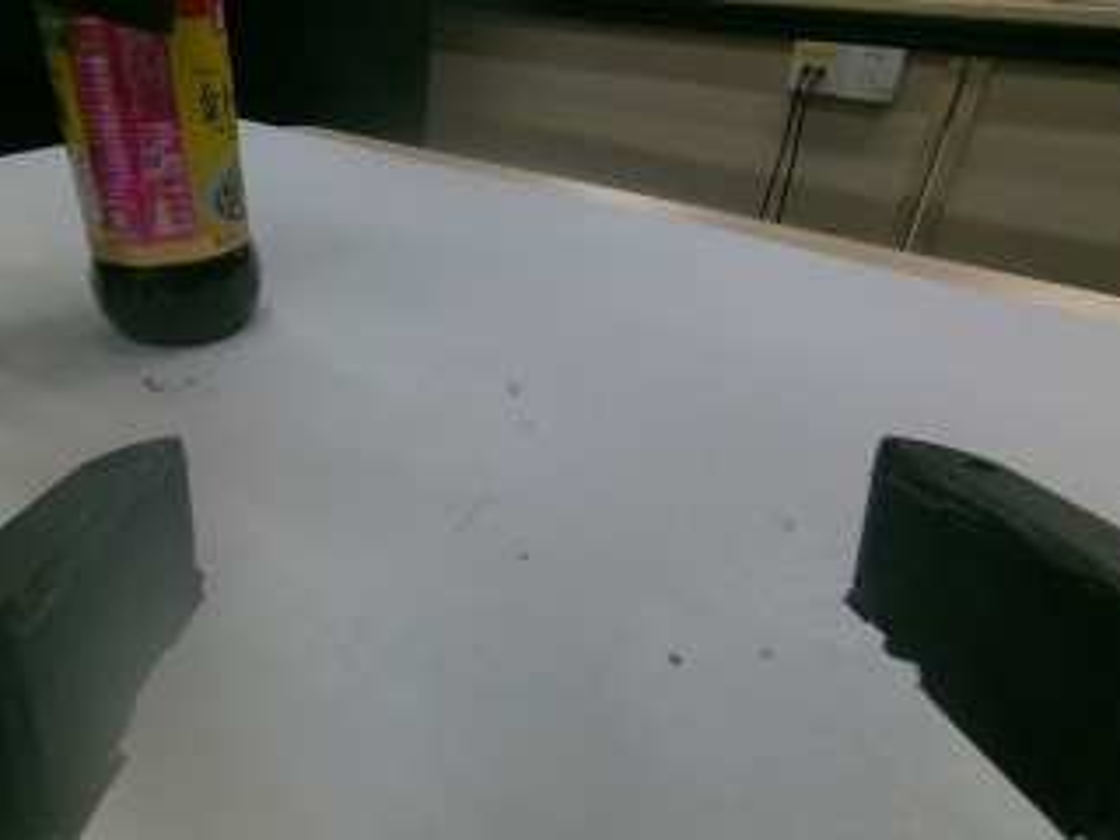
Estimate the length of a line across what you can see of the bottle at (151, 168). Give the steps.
Actual span ~ 5.9 cm
Edge pixels: (74, 179), (240, 157)
Span in pixels = sqrt((240 - 74)**2 + (179 - 157)**2) = 167 px
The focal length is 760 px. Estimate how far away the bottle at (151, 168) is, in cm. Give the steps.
Depth = focal length * actual span / span in pixels = 760 * 5.9 / 167 = 26.9 cm
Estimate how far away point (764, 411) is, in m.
0.268
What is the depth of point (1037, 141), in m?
1.234
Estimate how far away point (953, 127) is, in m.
1.277
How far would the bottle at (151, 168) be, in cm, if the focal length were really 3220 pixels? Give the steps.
Depth = focal length * actual span / span in pixels = 3220 * 5.9 / 167 = 113.8 cm
